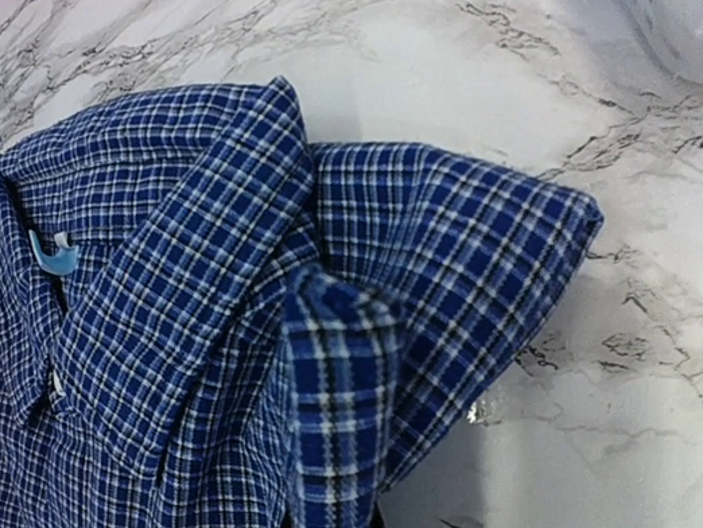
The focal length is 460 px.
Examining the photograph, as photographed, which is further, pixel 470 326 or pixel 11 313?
pixel 11 313

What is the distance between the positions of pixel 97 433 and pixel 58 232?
8.1cm

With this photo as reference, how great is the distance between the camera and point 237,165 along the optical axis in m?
0.12

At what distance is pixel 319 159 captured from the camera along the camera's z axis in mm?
129

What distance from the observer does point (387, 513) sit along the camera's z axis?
135 mm

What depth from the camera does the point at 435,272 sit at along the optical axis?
93 millimetres

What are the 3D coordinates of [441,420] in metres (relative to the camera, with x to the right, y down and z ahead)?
(0.018, 0.031, 0.089)

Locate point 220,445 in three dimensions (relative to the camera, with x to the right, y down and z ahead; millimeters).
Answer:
(-36, 50, 119)

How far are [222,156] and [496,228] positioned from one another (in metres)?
0.07

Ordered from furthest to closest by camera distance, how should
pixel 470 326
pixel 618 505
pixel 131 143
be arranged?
pixel 131 143, pixel 618 505, pixel 470 326

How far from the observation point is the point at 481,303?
0.09 meters

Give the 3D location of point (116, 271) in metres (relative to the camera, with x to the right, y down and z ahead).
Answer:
(-0.064, 0.002, 0.116)

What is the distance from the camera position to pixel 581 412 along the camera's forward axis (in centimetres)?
12.1

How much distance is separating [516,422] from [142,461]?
0.11 meters

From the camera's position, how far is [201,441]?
0.11 m

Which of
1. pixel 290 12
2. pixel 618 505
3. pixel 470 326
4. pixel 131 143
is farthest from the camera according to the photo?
pixel 290 12

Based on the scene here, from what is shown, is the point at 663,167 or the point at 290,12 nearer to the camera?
the point at 663,167

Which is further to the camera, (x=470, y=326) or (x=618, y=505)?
(x=618, y=505)

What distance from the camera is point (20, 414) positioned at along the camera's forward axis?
140 mm

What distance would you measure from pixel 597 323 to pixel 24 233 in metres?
0.21

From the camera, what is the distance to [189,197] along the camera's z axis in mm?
115

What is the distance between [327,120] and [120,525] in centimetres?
15.5

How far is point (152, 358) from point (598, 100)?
0.16 meters
